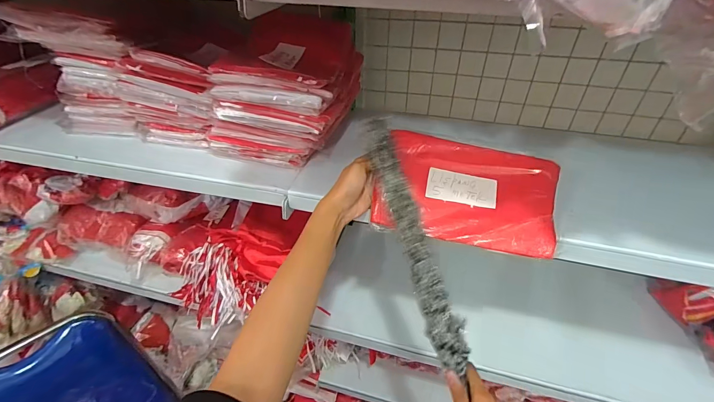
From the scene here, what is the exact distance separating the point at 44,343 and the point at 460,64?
1058mm

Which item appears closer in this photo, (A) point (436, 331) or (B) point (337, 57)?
(A) point (436, 331)

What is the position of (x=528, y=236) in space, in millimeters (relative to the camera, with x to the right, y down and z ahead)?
(232, 48, 460)

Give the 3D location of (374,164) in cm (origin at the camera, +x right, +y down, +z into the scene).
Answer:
(2.5, -5.1, 47.5)

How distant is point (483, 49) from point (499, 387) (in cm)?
80.8

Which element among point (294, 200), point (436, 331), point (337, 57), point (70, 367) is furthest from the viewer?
point (70, 367)

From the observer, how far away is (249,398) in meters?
0.313

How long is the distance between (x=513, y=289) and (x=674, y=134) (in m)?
0.453

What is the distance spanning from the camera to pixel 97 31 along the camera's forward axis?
0.546 meters

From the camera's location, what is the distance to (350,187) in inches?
18.18

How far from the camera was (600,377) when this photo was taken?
2.419ft

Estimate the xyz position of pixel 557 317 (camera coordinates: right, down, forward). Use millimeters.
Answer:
(461, 267, 782)

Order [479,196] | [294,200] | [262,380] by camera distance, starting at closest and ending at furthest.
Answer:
[262,380]
[479,196]
[294,200]

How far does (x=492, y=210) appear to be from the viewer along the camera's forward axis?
485 millimetres

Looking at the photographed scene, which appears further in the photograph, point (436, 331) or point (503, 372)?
point (503, 372)

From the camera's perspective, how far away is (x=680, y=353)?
69.7cm

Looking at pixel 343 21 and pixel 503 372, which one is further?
pixel 503 372

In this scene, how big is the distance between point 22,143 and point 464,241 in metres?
0.936

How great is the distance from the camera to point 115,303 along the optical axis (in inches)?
45.34

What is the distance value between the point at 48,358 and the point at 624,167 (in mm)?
1233

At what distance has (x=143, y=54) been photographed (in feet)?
1.929

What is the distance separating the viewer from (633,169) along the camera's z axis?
60.8 cm

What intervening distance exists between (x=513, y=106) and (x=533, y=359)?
0.576 m
